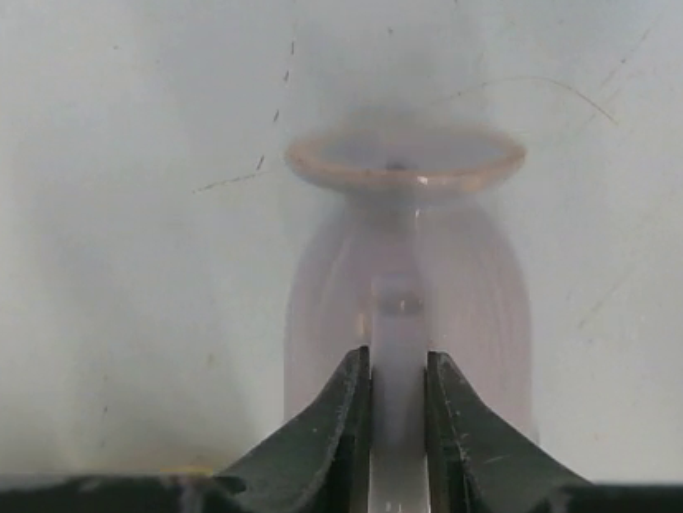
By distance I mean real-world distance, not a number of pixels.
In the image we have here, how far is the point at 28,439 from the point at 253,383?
106mm

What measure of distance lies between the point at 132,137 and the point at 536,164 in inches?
6.35

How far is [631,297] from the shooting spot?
0.25 meters

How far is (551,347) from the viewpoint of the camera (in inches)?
10.03

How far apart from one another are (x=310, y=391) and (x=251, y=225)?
74mm

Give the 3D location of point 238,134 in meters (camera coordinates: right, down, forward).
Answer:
(-0.040, -0.048, 0.264)

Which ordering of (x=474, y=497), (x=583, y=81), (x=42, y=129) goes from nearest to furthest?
(x=474, y=497) < (x=583, y=81) < (x=42, y=129)

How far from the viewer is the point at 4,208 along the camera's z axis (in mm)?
282

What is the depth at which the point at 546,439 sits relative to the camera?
0.851ft

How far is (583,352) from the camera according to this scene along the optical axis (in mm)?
253

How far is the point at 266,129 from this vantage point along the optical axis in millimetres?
262

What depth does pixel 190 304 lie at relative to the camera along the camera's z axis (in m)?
0.28

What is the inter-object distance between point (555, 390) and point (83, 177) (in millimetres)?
212

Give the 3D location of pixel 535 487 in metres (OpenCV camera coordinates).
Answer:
(0.022, 0.026, 0.070)

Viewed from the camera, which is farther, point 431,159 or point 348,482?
point 431,159

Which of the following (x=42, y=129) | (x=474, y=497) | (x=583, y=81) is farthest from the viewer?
(x=42, y=129)

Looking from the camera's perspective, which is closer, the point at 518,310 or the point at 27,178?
the point at 518,310

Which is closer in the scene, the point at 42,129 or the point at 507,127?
the point at 507,127

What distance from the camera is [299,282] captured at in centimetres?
26.7

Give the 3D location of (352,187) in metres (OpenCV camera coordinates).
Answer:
(0.005, -0.027, 0.259)

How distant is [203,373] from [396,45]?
0.510 ft

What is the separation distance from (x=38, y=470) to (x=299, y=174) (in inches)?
7.01

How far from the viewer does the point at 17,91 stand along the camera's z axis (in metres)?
0.28
